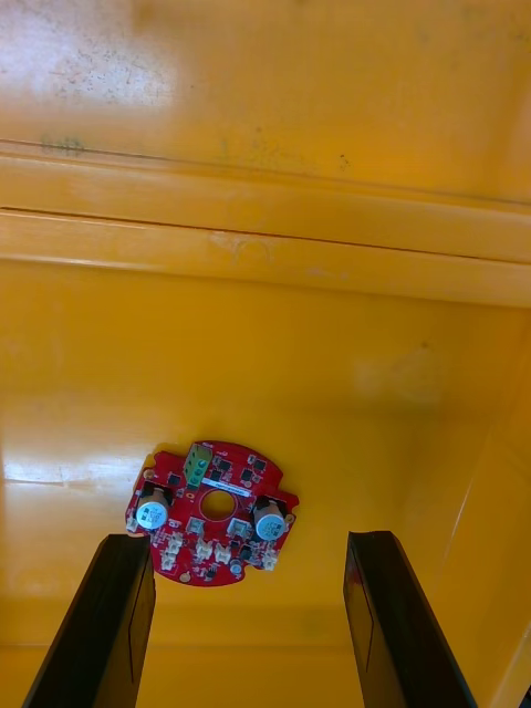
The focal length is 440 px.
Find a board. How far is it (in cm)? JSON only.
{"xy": [212, 512], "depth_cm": 24.6}
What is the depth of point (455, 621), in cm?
27.2
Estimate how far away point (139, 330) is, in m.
0.21
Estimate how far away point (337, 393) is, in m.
0.23
